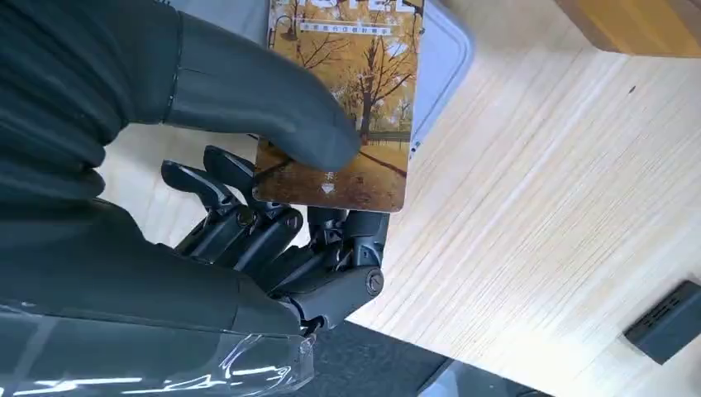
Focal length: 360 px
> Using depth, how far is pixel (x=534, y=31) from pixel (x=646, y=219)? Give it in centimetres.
I get 17 centimetres.
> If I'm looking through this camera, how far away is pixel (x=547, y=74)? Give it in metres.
It's roughly 0.19 metres from the lens.
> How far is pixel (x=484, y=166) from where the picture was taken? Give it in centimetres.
Maybe 20 centimetres.
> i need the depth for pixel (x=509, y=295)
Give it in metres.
Roughly 0.25 metres.
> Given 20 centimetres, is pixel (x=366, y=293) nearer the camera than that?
yes
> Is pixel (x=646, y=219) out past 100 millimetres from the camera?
yes
